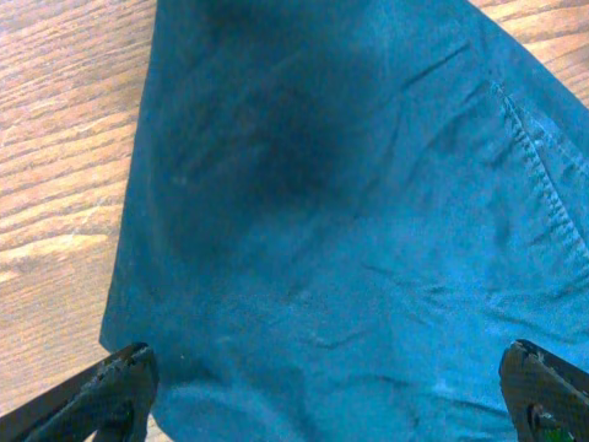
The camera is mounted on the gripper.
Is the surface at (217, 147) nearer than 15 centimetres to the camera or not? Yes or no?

no

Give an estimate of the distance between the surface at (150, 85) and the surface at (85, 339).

16.4 centimetres

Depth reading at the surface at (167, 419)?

25.5 centimetres

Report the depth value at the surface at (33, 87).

26.4 centimetres

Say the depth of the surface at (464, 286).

23.8 centimetres

